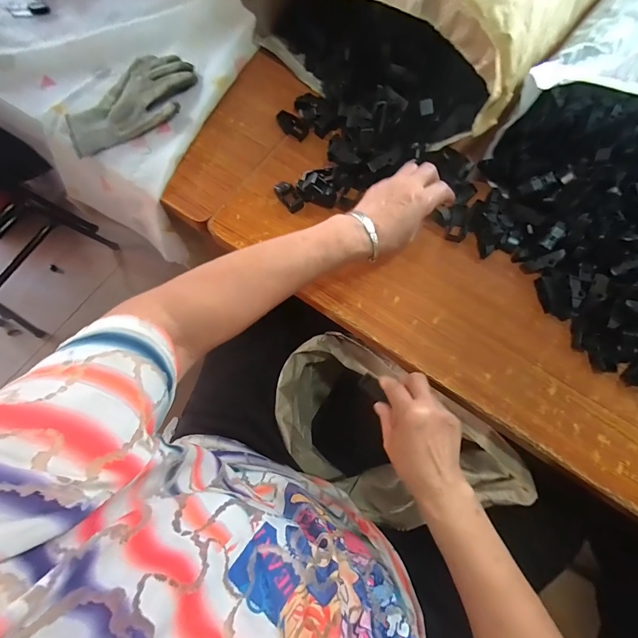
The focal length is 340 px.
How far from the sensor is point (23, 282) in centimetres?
104.1

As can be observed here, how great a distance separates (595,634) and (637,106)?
80.7 cm

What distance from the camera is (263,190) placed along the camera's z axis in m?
0.501

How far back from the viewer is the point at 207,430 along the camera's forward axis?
0.510 metres

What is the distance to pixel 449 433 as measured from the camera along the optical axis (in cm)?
36.2

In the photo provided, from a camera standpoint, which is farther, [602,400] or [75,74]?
[75,74]

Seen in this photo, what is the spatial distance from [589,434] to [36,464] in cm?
51.6

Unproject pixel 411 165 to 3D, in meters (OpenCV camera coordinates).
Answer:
(0.112, -0.186, 0.415)

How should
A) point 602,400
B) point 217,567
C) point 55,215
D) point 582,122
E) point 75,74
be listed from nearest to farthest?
1. point 217,567
2. point 602,400
3. point 582,122
4. point 75,74
5. point 55,215

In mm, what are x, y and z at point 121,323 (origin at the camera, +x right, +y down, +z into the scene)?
(-152, 3, 264)

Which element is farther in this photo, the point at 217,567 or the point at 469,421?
the point at 469,421

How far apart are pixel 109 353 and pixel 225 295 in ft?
0.381

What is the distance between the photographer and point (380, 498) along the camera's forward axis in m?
0.530

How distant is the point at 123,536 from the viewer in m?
0.184

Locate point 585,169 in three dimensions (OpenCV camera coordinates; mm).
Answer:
(352, -198, 454)

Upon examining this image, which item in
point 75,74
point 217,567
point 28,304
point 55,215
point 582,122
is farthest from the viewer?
point 28,304

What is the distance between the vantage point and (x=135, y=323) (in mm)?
268

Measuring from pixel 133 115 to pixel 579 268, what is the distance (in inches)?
25.75

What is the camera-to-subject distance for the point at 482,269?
1.526 feet

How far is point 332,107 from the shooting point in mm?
504

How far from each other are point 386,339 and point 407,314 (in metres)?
0.046

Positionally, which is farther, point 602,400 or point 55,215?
point 55,215

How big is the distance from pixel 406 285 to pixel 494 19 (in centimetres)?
30.7
